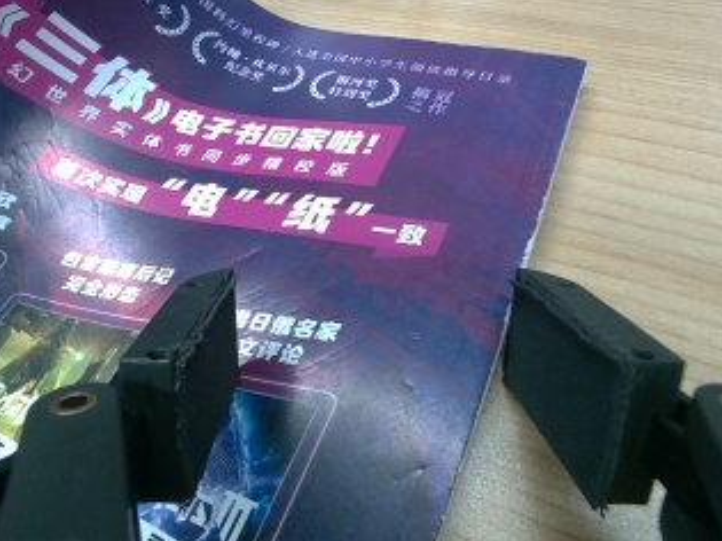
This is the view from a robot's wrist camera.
What's the camera's distance to the purple cover seen at [303, 205]?
Answer: The purple cover seen at [303, 205] has a depth from the camera of 5.0 inches.
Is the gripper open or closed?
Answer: Open
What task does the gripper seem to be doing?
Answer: Reaching for a magazine or booklet
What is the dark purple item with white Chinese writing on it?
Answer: A magazine or booklet
Tell me how far it is between the point at [150, 115] and the purple cover seen at [303, 205].
Answer: The distance from the point at [150, 115] to the purple cover seen at [303, 205] is 2.6 inches.
